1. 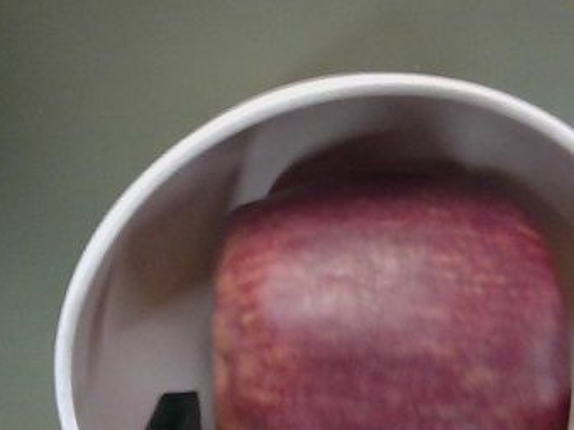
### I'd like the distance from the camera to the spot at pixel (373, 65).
18.7 centimeters.

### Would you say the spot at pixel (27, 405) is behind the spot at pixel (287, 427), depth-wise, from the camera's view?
yes

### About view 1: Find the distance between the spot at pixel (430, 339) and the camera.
13.8 centimeters.

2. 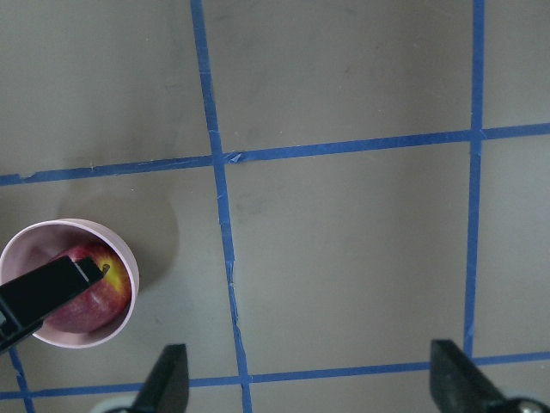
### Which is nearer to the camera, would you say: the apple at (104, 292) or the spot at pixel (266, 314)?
The apple at (104, 292), I think.

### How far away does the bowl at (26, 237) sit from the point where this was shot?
Depth: 34.5 centimeters.

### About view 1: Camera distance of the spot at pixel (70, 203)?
19.6 centimeters.

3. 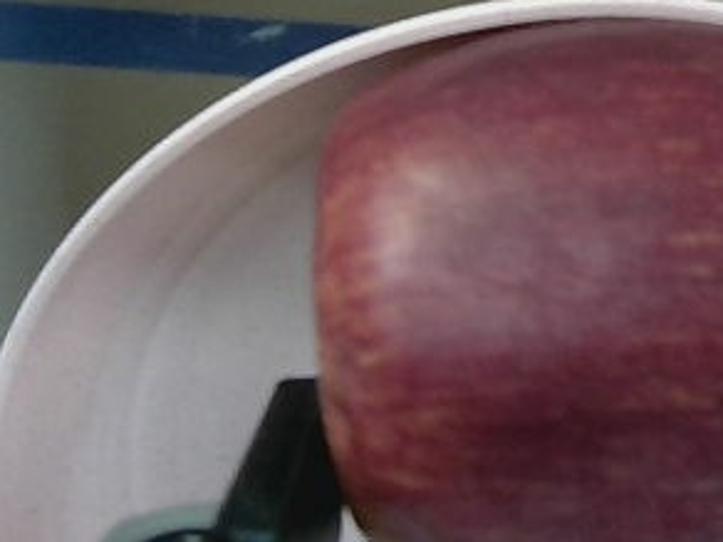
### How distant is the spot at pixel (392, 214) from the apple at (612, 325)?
That's roughly 2.8 centimeters.

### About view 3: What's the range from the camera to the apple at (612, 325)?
I'd say 12.5 centimeters.

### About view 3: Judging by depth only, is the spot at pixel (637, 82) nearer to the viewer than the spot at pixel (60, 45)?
yes

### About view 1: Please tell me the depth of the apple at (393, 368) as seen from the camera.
Estimated at 13.7 centimeters.

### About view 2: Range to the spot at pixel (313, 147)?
Roughly 36.5 centimeters from the viewpoint.

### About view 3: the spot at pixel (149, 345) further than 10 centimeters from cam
yes

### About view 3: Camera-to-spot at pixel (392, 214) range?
13.3 centimeters from the camera.

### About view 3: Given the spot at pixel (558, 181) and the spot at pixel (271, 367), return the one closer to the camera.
The spot at pixel (558, 181) is closer to the camera.

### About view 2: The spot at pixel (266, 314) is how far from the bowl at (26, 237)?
Around 23.3 centimeters, point to point.

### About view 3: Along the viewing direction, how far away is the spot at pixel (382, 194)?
Around 13.4 centimeters.

